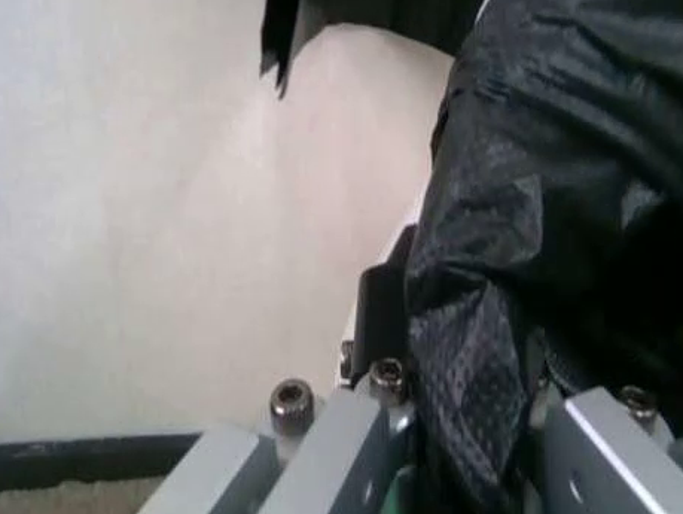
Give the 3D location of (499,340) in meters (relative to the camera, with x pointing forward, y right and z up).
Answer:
(0.090, 0.030, -0.012)

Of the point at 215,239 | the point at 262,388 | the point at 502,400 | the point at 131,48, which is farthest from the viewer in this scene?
the point at 262,388

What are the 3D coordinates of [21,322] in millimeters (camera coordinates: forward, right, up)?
(417, -261, -40)

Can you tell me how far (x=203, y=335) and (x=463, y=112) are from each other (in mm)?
385

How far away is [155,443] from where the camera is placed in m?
0.518

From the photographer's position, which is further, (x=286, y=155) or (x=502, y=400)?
(x=286, y=155)

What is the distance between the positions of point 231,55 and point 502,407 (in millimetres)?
281

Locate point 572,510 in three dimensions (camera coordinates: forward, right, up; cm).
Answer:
(8.0, 4.0, -3.3)

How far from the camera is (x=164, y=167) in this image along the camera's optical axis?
1.175ft

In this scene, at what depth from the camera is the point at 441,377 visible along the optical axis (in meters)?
0.092

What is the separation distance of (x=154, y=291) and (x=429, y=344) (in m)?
0.366

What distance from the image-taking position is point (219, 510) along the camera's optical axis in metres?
0.073

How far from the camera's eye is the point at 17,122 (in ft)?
1.071

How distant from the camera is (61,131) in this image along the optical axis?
333 millimetres

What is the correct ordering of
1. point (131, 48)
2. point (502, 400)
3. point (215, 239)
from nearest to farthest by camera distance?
1. point (502, 400)
2. point (131, 48)
3. point (215, 239)

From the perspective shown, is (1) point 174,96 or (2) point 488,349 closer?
(2) point 488,349

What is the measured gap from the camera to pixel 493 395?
87mm

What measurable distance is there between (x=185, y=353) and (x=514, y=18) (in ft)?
1.359

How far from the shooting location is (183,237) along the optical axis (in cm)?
39.3

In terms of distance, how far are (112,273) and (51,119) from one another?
0.107m

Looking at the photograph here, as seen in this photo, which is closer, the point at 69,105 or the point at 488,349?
the point at 488,349

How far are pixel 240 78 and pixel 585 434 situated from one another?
299mm

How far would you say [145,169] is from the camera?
35.6 cm
